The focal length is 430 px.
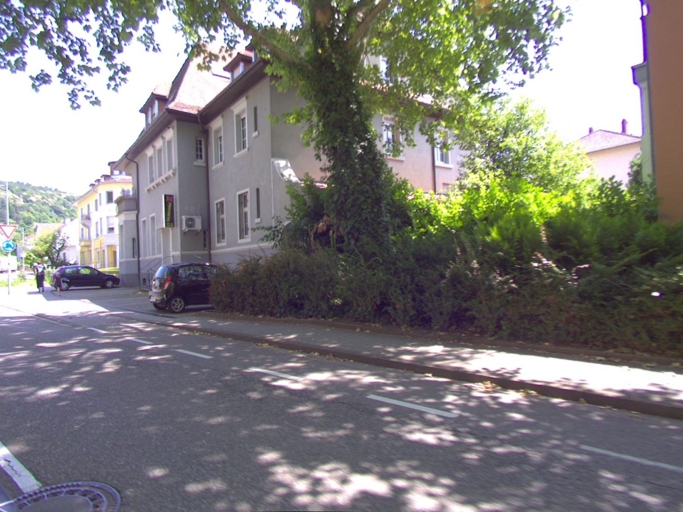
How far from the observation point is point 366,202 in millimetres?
9073

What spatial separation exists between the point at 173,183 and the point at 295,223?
402 inches

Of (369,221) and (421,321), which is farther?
(369,221)

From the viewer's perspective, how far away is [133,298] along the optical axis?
19.5 metres

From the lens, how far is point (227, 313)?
36.3 feet

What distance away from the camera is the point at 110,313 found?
43.6ft

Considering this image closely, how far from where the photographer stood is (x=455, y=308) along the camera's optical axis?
745 centimetres

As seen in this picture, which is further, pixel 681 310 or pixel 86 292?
pixel 86 292

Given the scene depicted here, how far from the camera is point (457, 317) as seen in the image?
7.82m

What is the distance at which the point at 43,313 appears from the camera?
13219 millimetres

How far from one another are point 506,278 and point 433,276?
116 centimetres

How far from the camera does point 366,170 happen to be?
29.5 feet

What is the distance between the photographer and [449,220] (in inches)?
466

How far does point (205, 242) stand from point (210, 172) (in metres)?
3.40

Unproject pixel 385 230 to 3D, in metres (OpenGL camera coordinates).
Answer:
(0.92, 0.53, -9.13)

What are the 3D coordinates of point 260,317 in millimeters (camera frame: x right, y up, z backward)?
(-1976, -1439, -10173)

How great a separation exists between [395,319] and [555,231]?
3.11 metres

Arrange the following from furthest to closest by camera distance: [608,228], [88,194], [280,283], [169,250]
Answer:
1. [88,194]
2. [169,250]
3. [280,283]
4. [608,228]

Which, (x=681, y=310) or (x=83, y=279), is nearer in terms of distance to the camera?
(x=681, y=310)

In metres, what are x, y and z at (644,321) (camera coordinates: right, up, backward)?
(4.04, -0.85, -6.05)

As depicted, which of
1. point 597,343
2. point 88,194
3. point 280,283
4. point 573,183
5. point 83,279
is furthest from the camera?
point 88,194

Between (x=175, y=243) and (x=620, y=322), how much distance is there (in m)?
18.7

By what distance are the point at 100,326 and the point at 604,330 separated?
428 inches
